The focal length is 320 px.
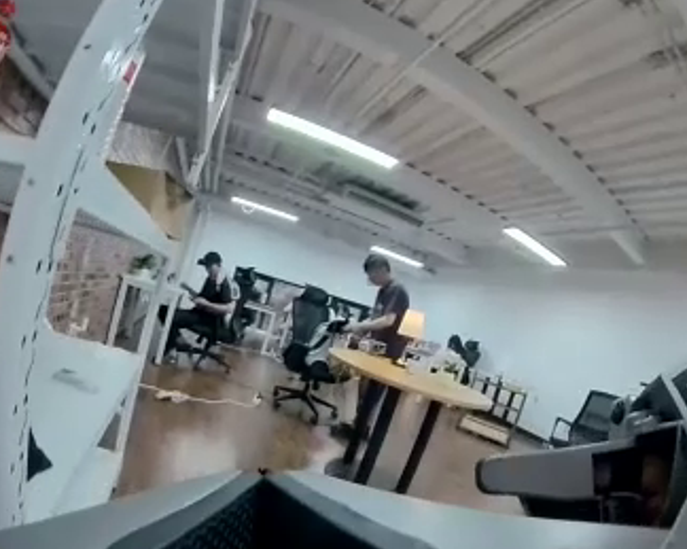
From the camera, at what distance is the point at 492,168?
3.468 meters

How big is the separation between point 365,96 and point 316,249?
8.094 ft

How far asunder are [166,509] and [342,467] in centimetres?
215.5

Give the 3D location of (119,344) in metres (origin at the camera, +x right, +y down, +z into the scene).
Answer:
(-2.194, 0.684, 2.628)

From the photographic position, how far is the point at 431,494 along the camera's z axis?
73.36 inches

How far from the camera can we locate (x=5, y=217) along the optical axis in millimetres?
725

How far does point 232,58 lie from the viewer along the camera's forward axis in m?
1.111

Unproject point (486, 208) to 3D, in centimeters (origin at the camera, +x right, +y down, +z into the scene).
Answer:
(201.8, -92.5, 448.7)

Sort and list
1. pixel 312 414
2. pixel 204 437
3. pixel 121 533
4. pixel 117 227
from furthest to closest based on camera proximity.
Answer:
pixel 312 414, pixel 204 437, pixel 117 227, pixel 121 533

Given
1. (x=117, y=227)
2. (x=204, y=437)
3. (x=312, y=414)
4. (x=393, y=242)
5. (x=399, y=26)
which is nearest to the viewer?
(x=117, y=227)

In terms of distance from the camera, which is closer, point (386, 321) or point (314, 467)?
point (314, 467)

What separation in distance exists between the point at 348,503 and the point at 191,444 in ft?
6.125

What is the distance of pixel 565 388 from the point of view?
4.009 meters

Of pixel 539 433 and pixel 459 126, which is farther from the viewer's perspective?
pixel 539 433

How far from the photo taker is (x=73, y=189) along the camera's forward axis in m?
0.192

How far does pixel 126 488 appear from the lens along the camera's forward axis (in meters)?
0.931

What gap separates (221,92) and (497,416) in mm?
4802

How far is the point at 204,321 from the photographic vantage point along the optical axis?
9.787 ft

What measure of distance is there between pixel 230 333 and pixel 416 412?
8.394 feet

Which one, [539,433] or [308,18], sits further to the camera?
[539,433]

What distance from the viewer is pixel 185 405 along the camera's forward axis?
6.387 feet

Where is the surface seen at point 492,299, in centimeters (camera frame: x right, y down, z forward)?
(254.8, 40.2, 541.1)

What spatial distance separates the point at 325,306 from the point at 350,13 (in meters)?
2.388
